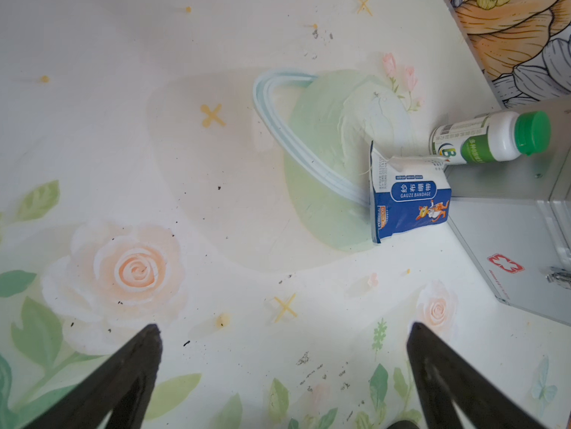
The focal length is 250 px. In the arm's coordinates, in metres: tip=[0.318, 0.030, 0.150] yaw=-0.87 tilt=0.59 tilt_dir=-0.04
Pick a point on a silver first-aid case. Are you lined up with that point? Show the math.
Silver first-aid case: pixel (553, 223)
Going straight down, the gripper lands at: (221, 249)
Offset right in the picture ≈ 0.309 m
Offset up in the picture ≈ 0.017 m
Picture right, in the arm's axes = (cos(yaw), sin(yaw)) = (cos(-0.87), sin(-0.87)) = (0.645, -0.764)
Picture up, in the arm's axes = (-sin(yaw), cos(yaw)) = (0.764, 0.645)
Move = offset right × picture right + offset up × picture up = 0.309 × (0.645, -0.764) + 0.017 × (0.764, 0.645) = (0.212, -0.225) m
Goal = tip + move = (0.318, 0.030) + (0.212, -0.225) = (0.530, -0.195) m
Distance to move = √(0.212² + (-0.225)²) = 0.309 m
Lined up (within 0.02 m)? 0.309 ≥ 0.02, so no
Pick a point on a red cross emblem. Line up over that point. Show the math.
Red cross emblem: pixel (498, 259)
Going straight down, the gripper lands at: (221, 249)
Offset right in the picture ≈ 0.370 m
Offset up in the picture ≈ -0.042 m
Picture right, in the arm's axes = (cos(yaw), sin(yaw)) = (cos(-0.87), sin(-0.87)) = (0.645, -0.764)
Picture up, in the arm's axes = (-sin(yaw), cos(yaw)) = (0.764, 0.645)
Move = offset right × picture right + offset up × picture up = 0.370 × (0.645, -0.764) + (-0.042) × (0.764, 0.645) = (0.207, -0.310) m
Goal = tip + move = (0.318, 0.030) + (0.207, -0.310) = (0.525, -0.280) m
Distance to move = √(0.207² + (-0.310)²) = 0.373 m
Lined up before moving (within 0.02 m)? 0.373 ≥ 0.02, so no
